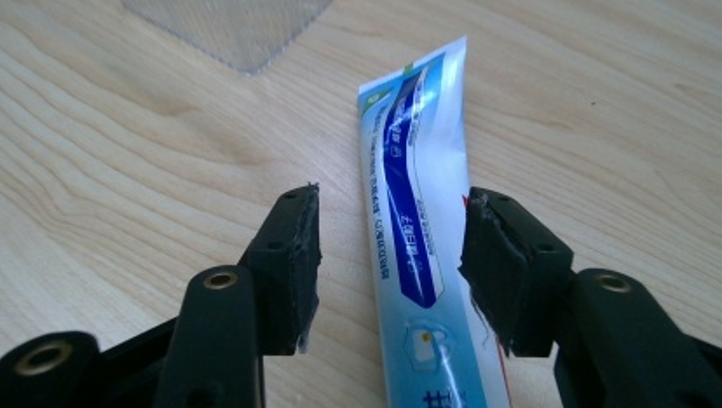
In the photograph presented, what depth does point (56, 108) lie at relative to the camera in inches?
7.37

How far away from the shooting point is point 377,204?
14.0cm

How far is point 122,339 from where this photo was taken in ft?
0.476

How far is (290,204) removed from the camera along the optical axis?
0.306 ft

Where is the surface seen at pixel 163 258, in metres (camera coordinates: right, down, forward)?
(-0.083, 0.023, 0.158)

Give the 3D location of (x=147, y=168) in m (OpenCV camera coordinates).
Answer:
(-0.099, -0.017, 0.175)

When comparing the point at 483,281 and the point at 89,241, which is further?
the point at 89,241

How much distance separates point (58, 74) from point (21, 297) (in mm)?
116

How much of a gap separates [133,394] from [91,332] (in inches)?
4.38

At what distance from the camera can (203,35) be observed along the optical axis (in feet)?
0.622

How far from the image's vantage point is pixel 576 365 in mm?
65

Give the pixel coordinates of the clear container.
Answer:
[229, 25]

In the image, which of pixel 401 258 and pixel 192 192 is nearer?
pixel 401 258

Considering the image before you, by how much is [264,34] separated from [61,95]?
10.8 centimetres

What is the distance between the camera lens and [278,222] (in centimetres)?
8.4

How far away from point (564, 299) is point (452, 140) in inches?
3.93

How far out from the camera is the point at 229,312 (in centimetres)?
6.1

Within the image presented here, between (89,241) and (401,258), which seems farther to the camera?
(89,241)
